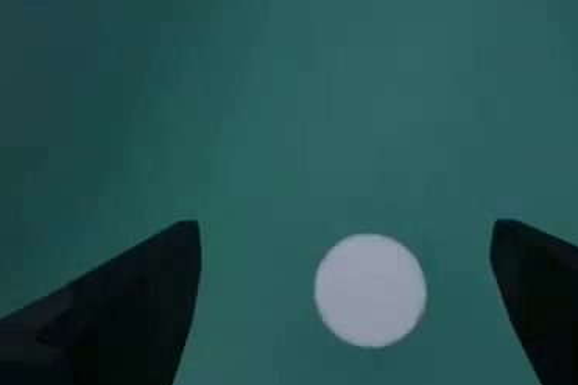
I'm about to grab the small bottle. How wide is it (centimetres)? Just the number. Answer: 3.3
